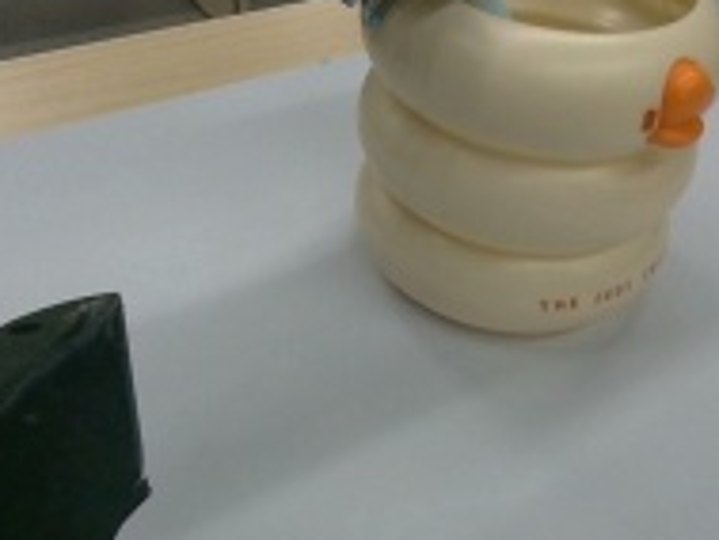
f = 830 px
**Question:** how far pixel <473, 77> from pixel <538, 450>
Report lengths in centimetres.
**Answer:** About 10.3 cm

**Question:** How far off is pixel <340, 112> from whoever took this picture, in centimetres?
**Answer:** About 34.7 cm

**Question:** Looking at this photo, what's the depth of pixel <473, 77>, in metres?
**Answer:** About 0.197 m

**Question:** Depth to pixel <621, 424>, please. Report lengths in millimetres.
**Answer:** About 232 mm

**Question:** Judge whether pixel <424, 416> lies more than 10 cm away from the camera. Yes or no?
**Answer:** Yes

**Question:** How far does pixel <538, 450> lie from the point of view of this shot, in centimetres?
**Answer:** About 22.5 cm

